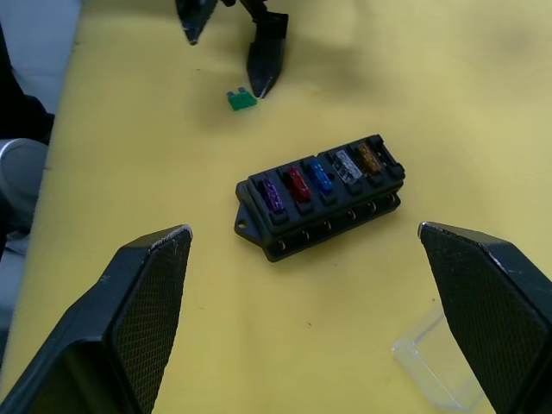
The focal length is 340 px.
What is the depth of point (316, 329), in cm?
17.5
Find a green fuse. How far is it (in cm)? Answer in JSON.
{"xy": [240, 101], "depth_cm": 23.5}
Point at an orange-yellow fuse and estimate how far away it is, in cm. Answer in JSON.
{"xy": [371, 161], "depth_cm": 19.0}
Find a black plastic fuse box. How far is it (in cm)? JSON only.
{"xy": [299, 203], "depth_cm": 17.4}
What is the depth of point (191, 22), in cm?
18.8
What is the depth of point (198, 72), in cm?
24.8
